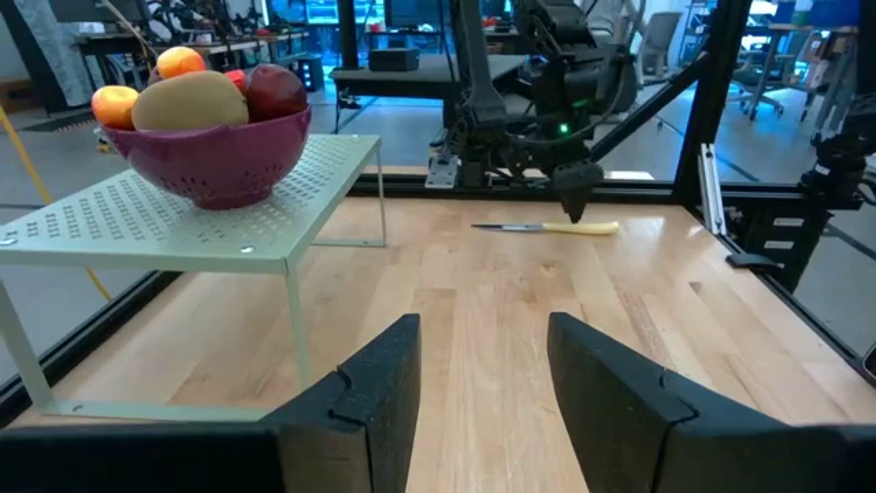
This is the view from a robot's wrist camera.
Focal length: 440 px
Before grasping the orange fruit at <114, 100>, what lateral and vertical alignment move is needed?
left by 0.228 m, up by 0.050 m
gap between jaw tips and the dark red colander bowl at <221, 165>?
approx. 0.261 m
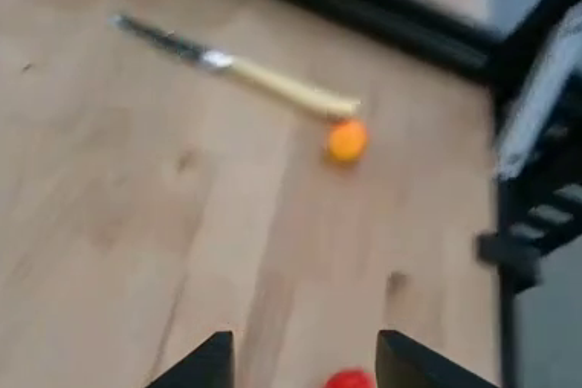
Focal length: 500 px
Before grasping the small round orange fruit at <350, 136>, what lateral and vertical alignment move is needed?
right by 0.060 m, up by 0.016 m
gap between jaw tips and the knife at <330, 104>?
approx. 0.336 m
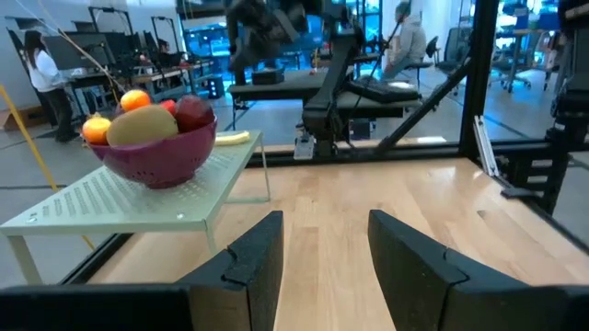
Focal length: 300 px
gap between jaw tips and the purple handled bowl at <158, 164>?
approx. 0.264 m
